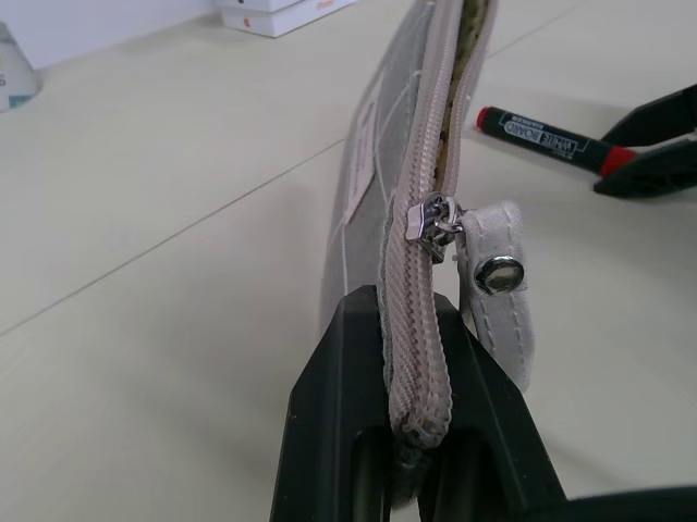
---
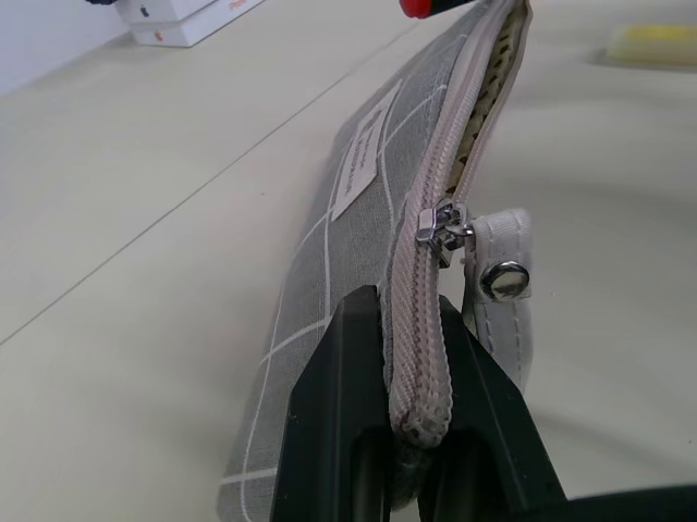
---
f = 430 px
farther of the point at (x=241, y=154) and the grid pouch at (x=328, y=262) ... point at (x=241, y=154)
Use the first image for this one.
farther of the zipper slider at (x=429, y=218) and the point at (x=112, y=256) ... point at (x=112, y=256)
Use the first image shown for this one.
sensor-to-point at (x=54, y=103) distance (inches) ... 17.4
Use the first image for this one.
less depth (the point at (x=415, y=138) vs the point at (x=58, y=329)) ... point at (x=415, y=138)
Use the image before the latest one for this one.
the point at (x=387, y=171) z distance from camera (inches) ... 4.5
